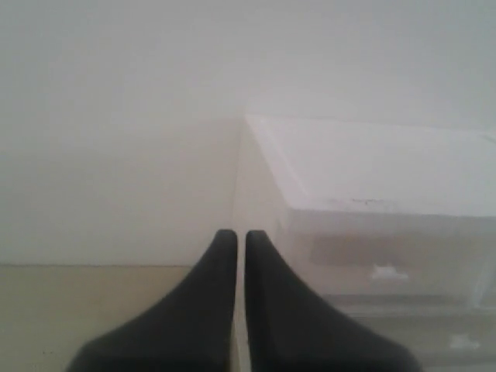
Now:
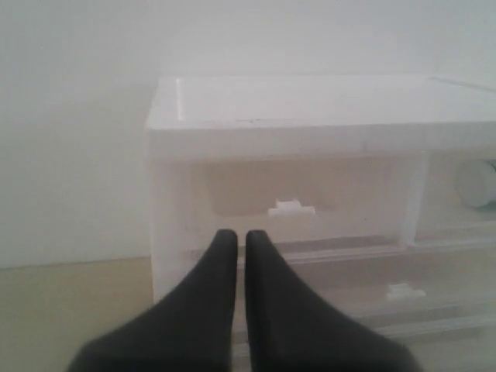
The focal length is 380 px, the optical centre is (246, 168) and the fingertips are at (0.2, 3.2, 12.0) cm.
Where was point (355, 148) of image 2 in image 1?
[449, 233]
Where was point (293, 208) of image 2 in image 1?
[391, 274]
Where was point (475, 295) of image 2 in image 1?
out of view
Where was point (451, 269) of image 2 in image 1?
out of view
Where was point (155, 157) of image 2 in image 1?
[292, 229]
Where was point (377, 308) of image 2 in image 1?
[440, 353]
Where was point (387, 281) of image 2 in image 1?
[453, 333]
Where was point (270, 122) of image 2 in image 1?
[383, 206]
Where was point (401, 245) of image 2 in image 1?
[468, 306]
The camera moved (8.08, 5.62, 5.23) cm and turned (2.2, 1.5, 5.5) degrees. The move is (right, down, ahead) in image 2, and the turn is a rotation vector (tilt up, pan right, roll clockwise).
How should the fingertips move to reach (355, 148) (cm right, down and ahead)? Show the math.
Same point in image 1: (449, 233)
Lens distortion: small
With the camera's turn undone = (449, 233) rotated by (-2.2, -1.5, -5.5) degrees = (444, 228)
Parallax in x = 444 - 355 = 89 px
Pixels from centre = 444 - 246 = 198 px
Depth = (focal length * move right - pixels from centre * move ahead) / parallax = (380 * 8.08 - 198 * 5.23) / 89 = (3070.4 - 1035.54) / 89 = 2034.86 / 89 = 22.9 cm
Right of the camera = (x - centre x) * depth / focal length = (355 - 246) * 22.9 / 380 = 6.6 cm
Down from the camera = (y - centre y) * depth / focal length = (148 - 168) * 22.9 / 380 = -1.2 cm
Offset = (right, down, depth) - fingertips = (6.6, -1.2, 22.9) - (0.2, 3.2, 12.0) = (6.4, -4.4, 10.9) cm
If I closed now, would that point be between the fingertips? no
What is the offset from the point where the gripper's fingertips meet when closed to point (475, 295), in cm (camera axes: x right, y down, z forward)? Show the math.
Same point in image 1: out of view, so can't triangulate
Depth by eye: about 30.6 cm
Right of the camera: about 18.2 cm
Down from the camera: about 10.1 cm
Offset = (right, down, depth) - fingertips = (18.2, 10.1, 30.6) - (0.2, 3.2, 12.0) = (18.0, 6.9, 18.6) cm
If I closed now, would that point be between the fingertips? no
